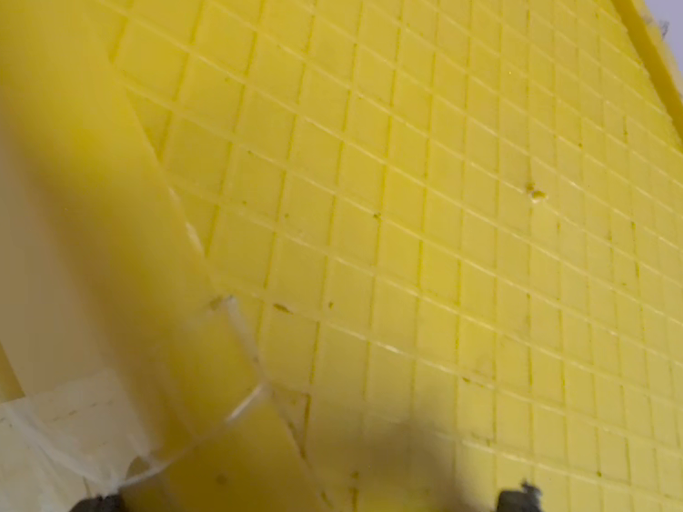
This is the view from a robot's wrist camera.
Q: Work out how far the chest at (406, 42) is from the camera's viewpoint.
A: 11.9 cm
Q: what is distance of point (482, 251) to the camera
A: 11.6 cm
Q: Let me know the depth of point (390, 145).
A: 10.9 cm
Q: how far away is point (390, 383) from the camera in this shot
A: 9.6 cm
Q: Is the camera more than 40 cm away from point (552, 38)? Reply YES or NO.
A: NO
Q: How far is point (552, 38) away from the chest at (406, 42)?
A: 5.3 cm
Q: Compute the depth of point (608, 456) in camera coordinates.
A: 12.5 cm
